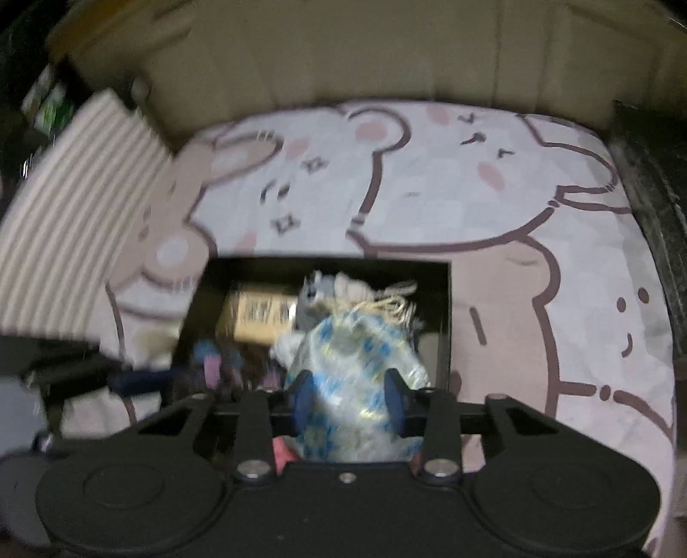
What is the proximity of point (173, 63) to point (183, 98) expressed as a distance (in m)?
0.078

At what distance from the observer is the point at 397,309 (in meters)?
0.232

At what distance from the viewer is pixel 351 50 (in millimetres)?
344

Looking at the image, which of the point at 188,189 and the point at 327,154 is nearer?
the point at 327,154

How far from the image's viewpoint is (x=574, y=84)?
0.293m

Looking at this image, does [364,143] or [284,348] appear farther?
[364,143]

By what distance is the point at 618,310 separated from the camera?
23.1cm

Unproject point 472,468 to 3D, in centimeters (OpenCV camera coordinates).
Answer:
(9.0, 12.5, 19.8)

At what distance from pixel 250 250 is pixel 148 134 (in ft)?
1.152

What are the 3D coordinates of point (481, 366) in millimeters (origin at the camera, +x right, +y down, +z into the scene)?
(103, 55, 235)

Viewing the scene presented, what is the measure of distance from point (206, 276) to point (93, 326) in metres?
0.274

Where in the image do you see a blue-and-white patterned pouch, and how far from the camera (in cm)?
(352, 361), 15.6 cm

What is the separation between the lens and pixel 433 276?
22.4 cm

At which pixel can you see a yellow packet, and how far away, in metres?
(257, 317), 0.258 metres

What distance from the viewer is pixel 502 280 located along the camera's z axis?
10.47 inches

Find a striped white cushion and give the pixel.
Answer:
[81, 180]

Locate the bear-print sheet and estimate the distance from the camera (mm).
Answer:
(429, 180), 334 mm

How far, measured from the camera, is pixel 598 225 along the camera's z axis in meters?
0.275

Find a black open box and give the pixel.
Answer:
(445,300)

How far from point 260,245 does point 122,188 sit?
30.6 centimetres

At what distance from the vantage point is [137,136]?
40.0 cm

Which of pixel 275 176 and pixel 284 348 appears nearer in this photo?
pixel 284 348
